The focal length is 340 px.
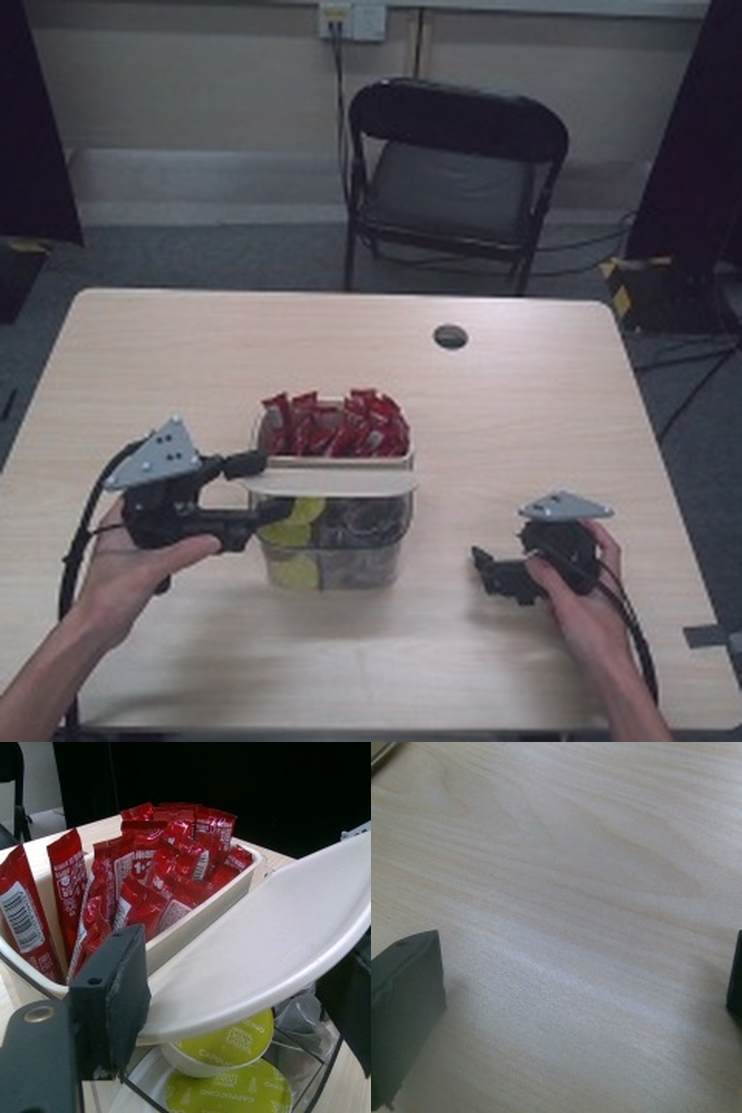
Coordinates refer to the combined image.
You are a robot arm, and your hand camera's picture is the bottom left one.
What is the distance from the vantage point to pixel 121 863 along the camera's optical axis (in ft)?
0.58

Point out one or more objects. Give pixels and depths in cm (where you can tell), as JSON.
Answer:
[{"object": "white tray", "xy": [206, 906], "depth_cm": 16.8}, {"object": "white oval lid", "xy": [291, 928]}]

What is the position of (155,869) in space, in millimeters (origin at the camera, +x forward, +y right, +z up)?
(182, -16, 31)

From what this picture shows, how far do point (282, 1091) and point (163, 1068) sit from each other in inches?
2.29

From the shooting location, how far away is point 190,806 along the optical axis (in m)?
0.21

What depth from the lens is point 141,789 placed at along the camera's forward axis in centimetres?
111.0

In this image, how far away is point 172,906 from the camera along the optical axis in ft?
0.57

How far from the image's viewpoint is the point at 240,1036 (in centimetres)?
13.7

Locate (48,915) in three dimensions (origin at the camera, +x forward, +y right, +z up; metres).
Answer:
(0.172, -0.068, 0.006)

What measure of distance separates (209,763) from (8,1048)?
1.00 m

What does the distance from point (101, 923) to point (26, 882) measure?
5.1 centimetres

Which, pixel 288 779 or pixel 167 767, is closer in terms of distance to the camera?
pixel 288 779

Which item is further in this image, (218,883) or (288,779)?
(288,779)

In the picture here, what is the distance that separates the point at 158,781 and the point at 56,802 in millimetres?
899

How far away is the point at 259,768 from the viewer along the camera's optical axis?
0.85 metres

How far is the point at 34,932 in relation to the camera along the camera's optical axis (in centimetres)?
15.3

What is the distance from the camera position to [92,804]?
1273 mm

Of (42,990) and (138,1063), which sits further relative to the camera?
(138,1063)
